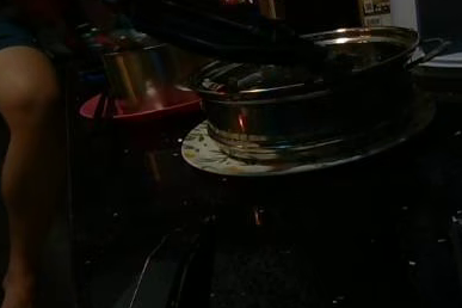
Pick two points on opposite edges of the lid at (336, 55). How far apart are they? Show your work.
True span: about 16.0 cm
Edge pixels: (202, 94), (415, 33)
Apparent span = sqrt((415 - 202)^2 + (94 - 33)^2) = 222 px
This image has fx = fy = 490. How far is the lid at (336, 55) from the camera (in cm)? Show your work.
Distance from the camera = focal length * true span / apparent span = 490 * 16.0 / 222 = 35.3 cm
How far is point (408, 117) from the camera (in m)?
0.334
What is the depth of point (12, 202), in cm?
92.4
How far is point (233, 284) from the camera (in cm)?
22.0
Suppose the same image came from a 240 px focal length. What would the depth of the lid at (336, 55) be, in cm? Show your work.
Distance from the camera = focal length * true span / apparent span = 240 * 16.0 / 222 = 17.3 cm
